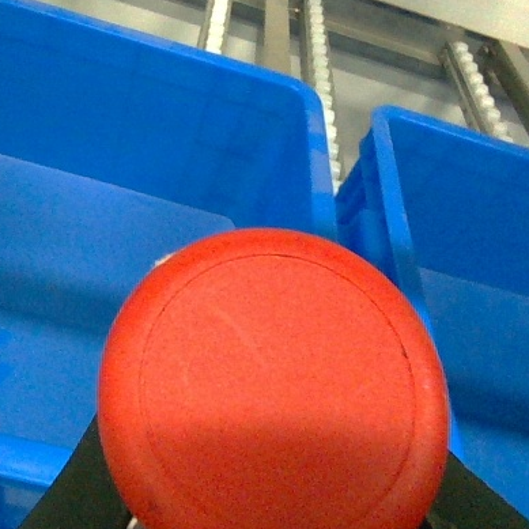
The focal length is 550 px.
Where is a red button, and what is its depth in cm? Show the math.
Position in the image: (275, 385)
Endpoints: (98, 384), (445, 384)
Size in the image = 445 - 98 = 347 px
Actual size ≈ 4.0 cm
Depth = focal length · actual size / size in the image = 550 · 4.0 / 347 = 6.3 cm
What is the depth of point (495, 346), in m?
0.52
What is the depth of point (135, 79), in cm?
42.7
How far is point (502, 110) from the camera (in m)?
0.97
